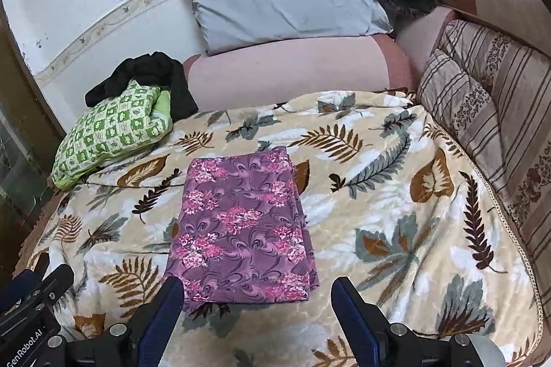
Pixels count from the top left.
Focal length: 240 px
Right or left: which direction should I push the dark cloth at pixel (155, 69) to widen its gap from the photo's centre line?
Left.
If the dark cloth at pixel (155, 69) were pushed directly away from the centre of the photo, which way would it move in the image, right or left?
Left.
